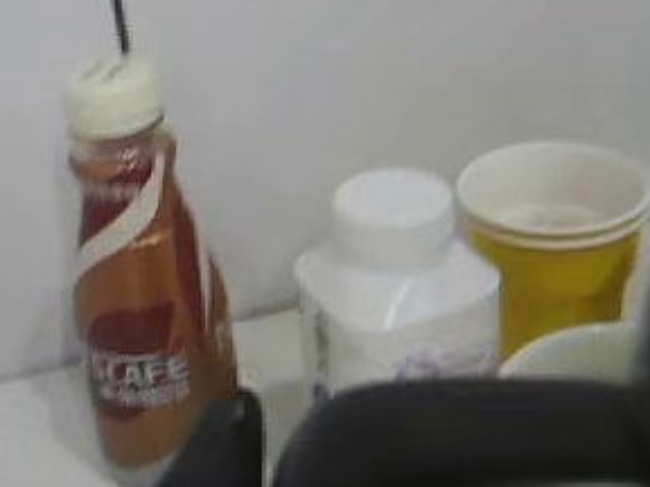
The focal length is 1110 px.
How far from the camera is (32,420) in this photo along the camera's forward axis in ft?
1.51

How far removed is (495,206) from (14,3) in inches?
8.07

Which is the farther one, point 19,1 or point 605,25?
point 605,25

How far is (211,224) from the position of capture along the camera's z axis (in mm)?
497

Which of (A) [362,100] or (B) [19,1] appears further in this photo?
(A) [362,100]

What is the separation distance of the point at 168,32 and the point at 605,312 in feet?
0.68

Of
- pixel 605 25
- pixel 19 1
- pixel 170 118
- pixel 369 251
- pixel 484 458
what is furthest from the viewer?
pixel 605 25

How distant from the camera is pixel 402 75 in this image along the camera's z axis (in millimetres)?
495

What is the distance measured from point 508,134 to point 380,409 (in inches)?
17.88

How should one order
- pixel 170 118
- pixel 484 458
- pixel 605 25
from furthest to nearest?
pixel 605 25 > pixel 170 118 > pixel 484 458

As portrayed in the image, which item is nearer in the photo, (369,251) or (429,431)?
(429,431)

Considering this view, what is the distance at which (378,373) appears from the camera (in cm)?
34.9

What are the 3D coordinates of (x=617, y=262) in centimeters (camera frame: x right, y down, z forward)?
(10.9, 0.7, 42.3)

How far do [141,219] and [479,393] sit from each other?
0.29 meters

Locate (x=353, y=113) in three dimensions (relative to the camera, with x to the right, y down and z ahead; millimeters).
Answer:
(13, -58, 495)

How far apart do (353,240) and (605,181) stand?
0.472ft

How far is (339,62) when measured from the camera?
1.580 feet

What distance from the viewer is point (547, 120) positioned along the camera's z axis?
53.4 centimetres

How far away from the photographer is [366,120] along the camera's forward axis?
1.638ft

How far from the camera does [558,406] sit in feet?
0.28

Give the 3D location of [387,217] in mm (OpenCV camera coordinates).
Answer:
(19, -8, 345)

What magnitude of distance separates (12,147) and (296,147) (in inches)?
4.92

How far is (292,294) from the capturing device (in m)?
0.53
